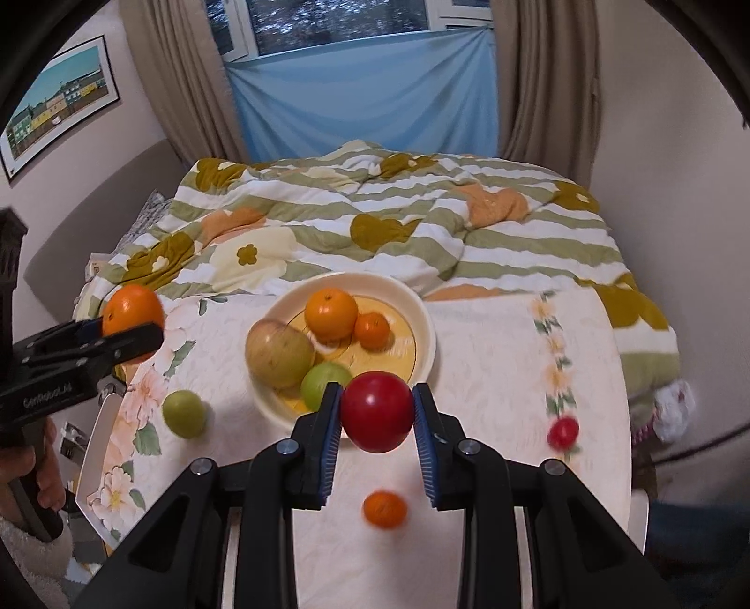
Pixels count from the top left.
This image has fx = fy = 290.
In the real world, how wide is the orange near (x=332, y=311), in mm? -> Approximately 58 millimeters.
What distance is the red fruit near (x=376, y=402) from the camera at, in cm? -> Its depth is about 10.2 centimeters.
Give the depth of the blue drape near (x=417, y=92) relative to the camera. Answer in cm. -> It's about 102.6 centimeters away.
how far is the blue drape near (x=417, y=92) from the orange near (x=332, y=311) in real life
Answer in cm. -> I'd say 131.2 centimeters.
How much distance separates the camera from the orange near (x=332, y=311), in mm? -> Close to 293 millimeters.
